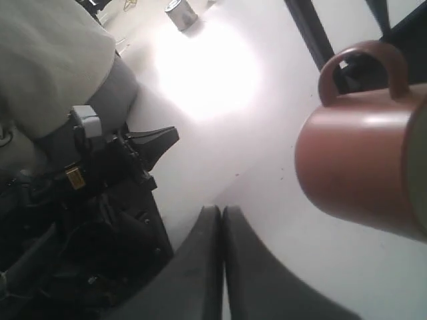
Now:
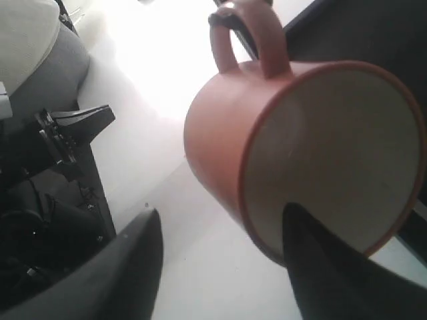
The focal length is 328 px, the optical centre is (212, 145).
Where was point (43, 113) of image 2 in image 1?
[117, 133]
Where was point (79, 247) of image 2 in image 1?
[139, 258]
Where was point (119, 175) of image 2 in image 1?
[171, 192]
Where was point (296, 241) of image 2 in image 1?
on the gripper
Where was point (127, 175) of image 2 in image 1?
[180, 192]
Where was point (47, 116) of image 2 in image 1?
[124, 136]
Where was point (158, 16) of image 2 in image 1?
[202, 47]
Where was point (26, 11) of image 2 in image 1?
[89, 43]
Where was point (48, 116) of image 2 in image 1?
[124, 136]
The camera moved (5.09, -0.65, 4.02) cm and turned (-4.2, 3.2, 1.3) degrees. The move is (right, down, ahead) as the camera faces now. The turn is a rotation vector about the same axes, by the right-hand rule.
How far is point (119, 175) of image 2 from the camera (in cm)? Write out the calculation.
Match in image 1: (171, 192)
Lens distortion: small
Without the rotation = (171, 192) rotated by (4.2, -3.2, -1.3) degrees = (153, 169)
Disparity in x = 153 - 119 = 34 px
Pixels from centre = 153 - 212 = -59 px
Depth = (focal length * move right - pixels from centre * move ahead) / disparity = (328 * 5.09 - (-59) * 4.02) / 34 = (1669.52 - (-237.18)) / 34 = 1906.7 / 34 = 56.1 cm
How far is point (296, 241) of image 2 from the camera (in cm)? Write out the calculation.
Match in image 1: it moves with the camera, so can't triangulate
Estimated depth ≈ 9.6 cm
